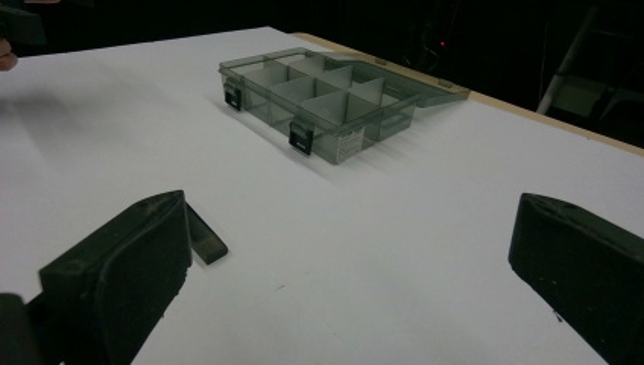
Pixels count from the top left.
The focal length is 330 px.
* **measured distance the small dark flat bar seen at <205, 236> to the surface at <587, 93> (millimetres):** 1571
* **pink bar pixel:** not found
